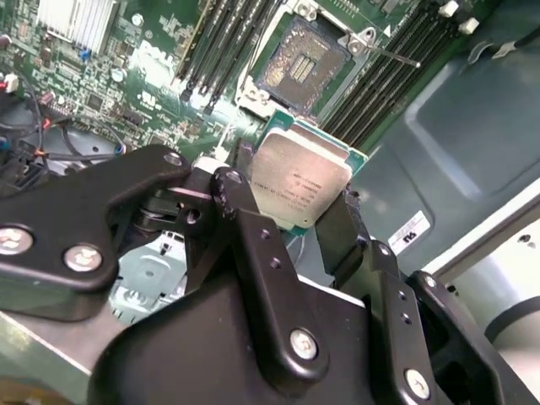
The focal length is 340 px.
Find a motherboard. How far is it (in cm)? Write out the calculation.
Pixel: (191, 76)
Endpoints: (28, 79), (428, 79)
Size in pixels = 428 - 28 = 400 px
Physical size ≈ 32.0 cm
Depth = focal length · physical size / size in pixels = 340 · 32.0 / 400 = 27.2 cm
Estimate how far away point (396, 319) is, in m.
0.084
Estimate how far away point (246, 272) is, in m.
0.076
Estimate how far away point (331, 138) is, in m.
0.141
